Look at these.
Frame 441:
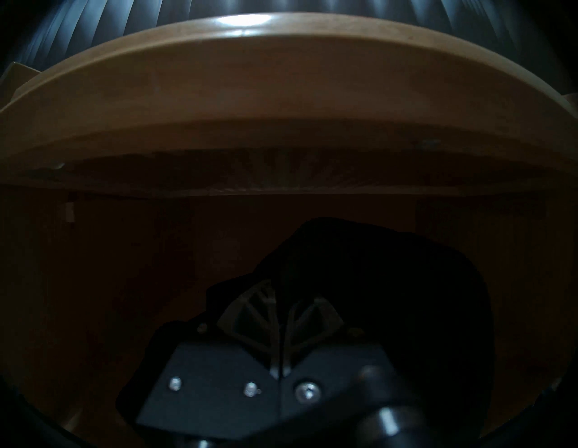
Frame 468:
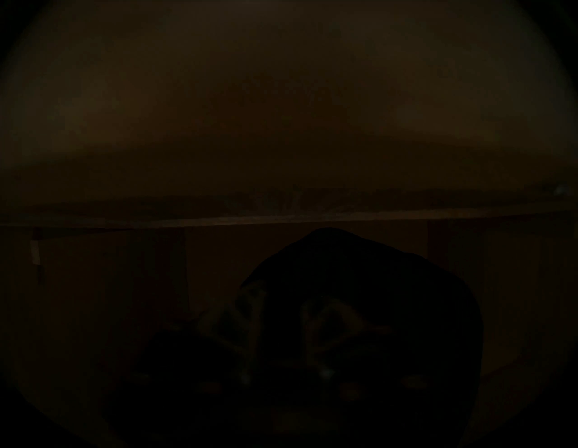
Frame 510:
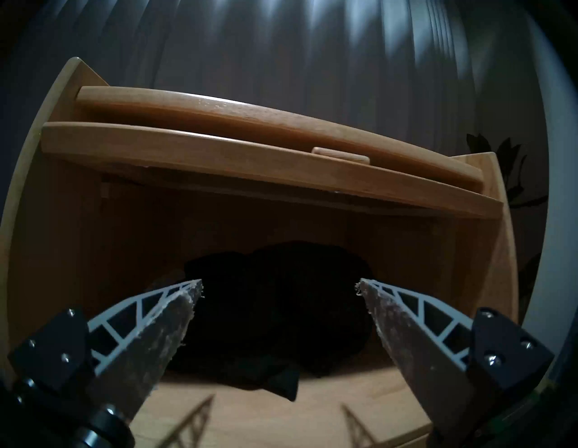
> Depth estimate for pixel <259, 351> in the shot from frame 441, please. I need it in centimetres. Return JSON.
{"estimate_cm": 7.2}
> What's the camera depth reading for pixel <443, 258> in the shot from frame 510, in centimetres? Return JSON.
{"estimate_cm": 24.9}
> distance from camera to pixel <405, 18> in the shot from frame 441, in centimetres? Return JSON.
{"estimate_cm": 84.8}
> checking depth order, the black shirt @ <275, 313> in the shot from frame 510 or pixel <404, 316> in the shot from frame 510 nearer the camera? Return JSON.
{"estimate": "pixel <404, 316> in the shot from frame 510"}
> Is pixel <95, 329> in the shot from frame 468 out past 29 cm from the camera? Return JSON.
{"estimate": false}
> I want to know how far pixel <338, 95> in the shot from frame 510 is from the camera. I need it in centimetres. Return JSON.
{"estimate_cm": 104.0}
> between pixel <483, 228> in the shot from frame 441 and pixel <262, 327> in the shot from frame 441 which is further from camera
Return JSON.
{"estimate": "pixel <483, 228> in the shot from frame 441"}
